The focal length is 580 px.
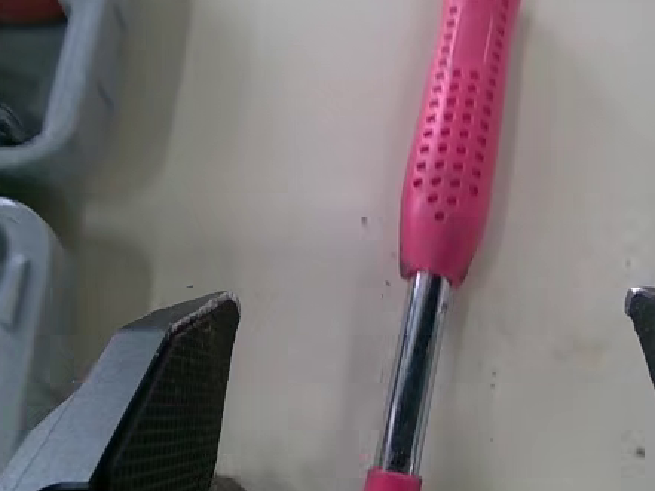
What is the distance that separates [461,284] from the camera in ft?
0.458

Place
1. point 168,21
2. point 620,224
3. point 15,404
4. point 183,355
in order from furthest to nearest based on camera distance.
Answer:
point 168,21
point 620,224
point 15,404
point 183,355

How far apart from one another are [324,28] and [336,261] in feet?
0.235

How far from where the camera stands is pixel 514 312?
13.8cm

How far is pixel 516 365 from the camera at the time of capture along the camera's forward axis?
13.3 centimetres

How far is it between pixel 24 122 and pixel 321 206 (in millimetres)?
78

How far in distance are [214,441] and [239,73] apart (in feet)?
0.356

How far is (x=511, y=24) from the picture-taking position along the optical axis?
0.525ft

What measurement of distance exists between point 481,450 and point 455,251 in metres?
0.046

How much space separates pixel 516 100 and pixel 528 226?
38 millimetres

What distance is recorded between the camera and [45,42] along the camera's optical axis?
164 mm

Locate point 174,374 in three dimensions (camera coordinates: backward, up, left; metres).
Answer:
(-0.075, -0.016, 0.019)

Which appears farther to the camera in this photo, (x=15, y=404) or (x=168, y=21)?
(x=168, y=21)

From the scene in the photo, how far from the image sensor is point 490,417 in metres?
0.129

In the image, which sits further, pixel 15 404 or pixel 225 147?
pixel 225 147

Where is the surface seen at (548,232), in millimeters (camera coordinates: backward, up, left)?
(-144, 3, -57)

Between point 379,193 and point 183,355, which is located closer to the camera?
point 183,355

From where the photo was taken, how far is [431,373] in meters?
0.129

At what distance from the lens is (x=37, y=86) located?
15.8cm

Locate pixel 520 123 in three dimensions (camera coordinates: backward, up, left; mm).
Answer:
(-156, 33, -53)

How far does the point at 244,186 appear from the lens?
153 mm

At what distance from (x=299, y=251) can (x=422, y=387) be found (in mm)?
46

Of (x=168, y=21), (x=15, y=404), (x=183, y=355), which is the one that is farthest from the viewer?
(x=168, y=21)
